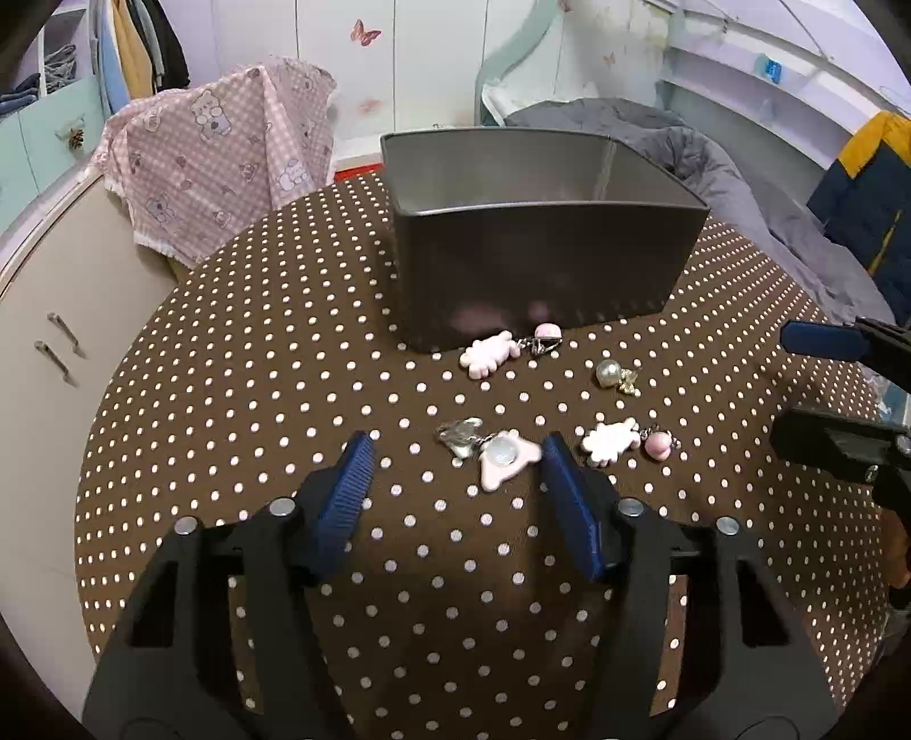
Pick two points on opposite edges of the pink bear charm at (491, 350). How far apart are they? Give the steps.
True size ≈ 2.4 cm
Opposite edges: (466, 369), (511, 337)
Size in pixels = √((511 - 466)² + (369 - 337)²) = 55 px
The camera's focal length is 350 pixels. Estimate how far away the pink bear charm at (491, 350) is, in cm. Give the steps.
Distance from the camera = focal length · true size / size in pixels = 350 · 2.4 / 55 = 15.3 cm
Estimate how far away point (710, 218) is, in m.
0.267
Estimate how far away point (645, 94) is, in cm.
139.4
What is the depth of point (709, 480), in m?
0.113
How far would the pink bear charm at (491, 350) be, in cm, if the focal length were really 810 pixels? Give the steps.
Distance from the camera = focal length · true size / size in pixels = 810 · 2.4 / 55 = 35.3 cm
